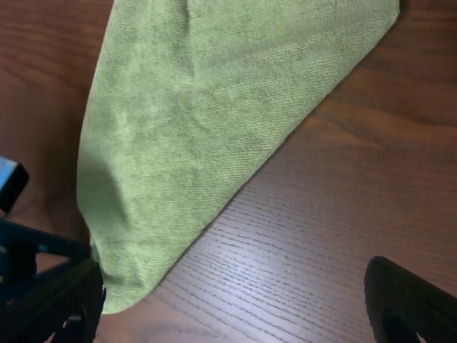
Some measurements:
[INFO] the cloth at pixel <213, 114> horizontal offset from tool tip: Left by 13 mm
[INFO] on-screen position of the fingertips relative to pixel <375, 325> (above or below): Above
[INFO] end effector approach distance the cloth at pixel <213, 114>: 178 mm
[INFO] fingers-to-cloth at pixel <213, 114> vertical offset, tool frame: Up by 7 mm
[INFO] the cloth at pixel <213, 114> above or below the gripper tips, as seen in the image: Above
